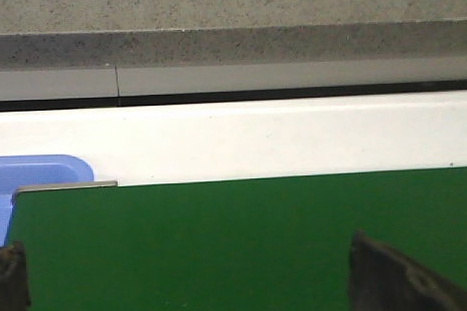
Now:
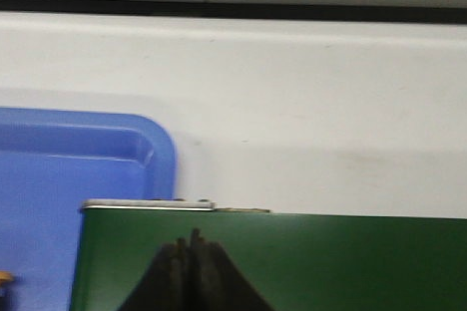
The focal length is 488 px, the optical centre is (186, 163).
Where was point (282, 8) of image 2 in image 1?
[176, 96]
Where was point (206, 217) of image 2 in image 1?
[109, 194]
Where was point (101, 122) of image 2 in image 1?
[33, 161]
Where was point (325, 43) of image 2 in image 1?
[209, 114]
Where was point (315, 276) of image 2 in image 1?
[194, 222]
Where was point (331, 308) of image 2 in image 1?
[206, 241]
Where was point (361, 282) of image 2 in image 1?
[228, 223]
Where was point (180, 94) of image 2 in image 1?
[99, 151]
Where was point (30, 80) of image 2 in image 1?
out of view
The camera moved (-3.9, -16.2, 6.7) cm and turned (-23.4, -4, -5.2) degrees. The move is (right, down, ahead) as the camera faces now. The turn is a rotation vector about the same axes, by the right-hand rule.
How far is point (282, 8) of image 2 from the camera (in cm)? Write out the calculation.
Same point in image 1: (176, 96)
Lens distortion: small
Without the rotation = (176, 96) rotated by (23.4, 4, 5.2) degrees = (229, -132)
Disparity in y = -132 - 8 = -140 px
Pixels from centre = -132 - 163 = -295 px
Depth = (focal length * move down - pixels from centre * move ahead) / disparity = (488 * (-16.2) - (-295) * 6.7) / (-140) = (-7905.6 - (-1976.5)) / (-140) = -5929.1 / (-140) = 42.4 cm
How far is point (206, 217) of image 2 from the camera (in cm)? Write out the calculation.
Same point in image 1: (109, 194)
Lens distortion: small
Without the rotation = (109, 194) rotated by (23.4, 4, 5.2) degrees = (147, -18)
Disparity in y = -18 - 217 = -235 px
Pixels from centre = -18 - 163 = -181 px
Depth = (focal length * move down - pixels from centre * move ahead) / disparity = (488 * (-16.2) - (-181) * 6.7) / (-235) = (-7905.6 - (-1212.7)) / (-235) = -6692.9 / (-235) = 28.5 cm
